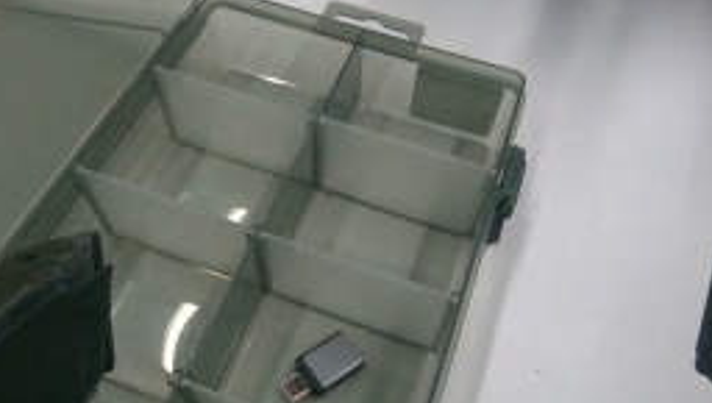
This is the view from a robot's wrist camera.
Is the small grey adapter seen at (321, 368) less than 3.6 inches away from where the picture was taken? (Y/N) N.
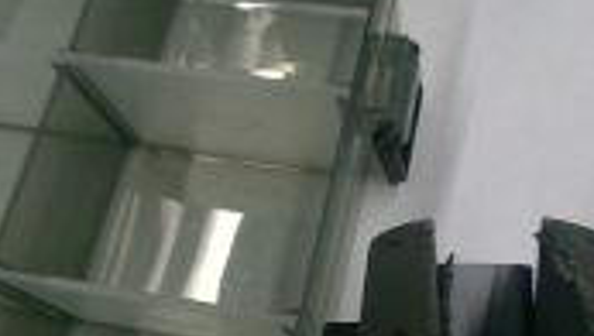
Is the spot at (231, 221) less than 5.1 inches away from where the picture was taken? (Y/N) N.
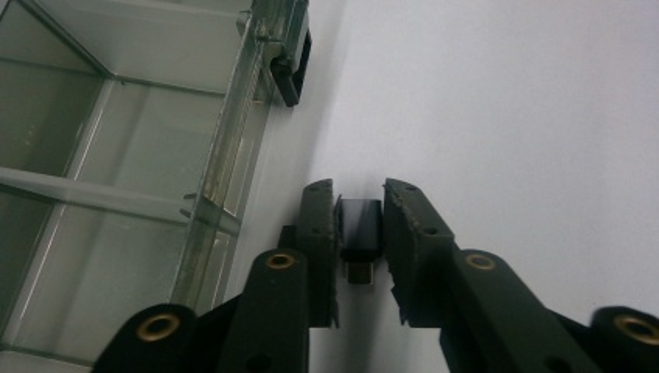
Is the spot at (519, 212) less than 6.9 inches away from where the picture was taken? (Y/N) Y.
